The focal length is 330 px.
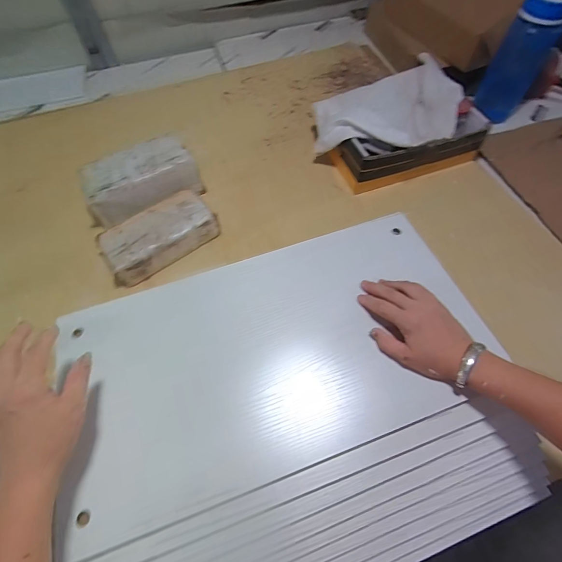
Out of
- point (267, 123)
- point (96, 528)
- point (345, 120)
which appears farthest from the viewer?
point (267, 123)

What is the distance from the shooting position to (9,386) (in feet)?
1.004

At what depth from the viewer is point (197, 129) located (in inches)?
31.73

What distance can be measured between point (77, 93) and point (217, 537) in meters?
1.170

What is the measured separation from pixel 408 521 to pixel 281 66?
1157 millimetres

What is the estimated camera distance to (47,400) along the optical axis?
0.307 m

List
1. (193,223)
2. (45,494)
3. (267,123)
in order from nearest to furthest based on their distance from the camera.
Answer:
(45,494) → (193,223) → (267,123)

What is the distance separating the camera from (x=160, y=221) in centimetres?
61.9

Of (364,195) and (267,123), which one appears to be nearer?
(364,195)

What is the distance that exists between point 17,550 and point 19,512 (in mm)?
26

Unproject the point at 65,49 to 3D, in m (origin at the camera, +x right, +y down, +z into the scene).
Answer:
(-0.647, -0.696, 0.980)

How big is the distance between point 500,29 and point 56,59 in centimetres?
121.1

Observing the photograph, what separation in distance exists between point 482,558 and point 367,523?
1042 mm

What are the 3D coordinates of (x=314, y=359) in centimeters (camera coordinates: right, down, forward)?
(5.9, 14.1, 58.6)

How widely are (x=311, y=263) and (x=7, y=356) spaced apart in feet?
1.409

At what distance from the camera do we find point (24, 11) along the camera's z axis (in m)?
0.905

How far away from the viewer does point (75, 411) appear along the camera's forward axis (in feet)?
1.053

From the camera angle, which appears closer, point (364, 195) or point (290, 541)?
point (290, 541)

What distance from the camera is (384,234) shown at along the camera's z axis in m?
0.536

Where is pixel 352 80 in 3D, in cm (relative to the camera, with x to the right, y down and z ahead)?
(20.4, -57.3, 93.6)

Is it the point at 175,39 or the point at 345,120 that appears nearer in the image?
the point at 345,120

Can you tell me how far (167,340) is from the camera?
54.5 cm

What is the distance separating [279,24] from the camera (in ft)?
3.824
